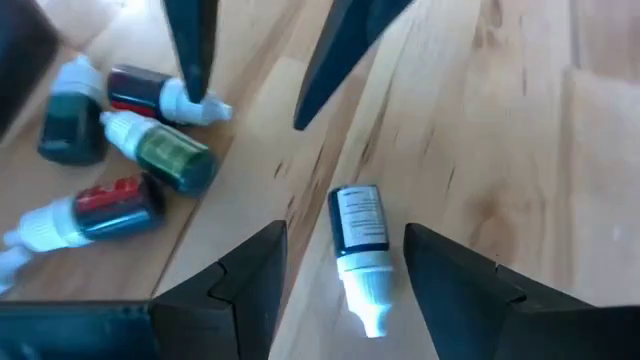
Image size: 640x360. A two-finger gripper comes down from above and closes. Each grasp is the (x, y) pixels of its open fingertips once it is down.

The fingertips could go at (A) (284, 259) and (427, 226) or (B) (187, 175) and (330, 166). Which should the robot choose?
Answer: A

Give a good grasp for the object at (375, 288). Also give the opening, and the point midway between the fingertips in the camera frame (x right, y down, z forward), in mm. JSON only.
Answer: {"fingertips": [[302, 268], [417, 253]], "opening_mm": 41, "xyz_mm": [14, 28, 114]}

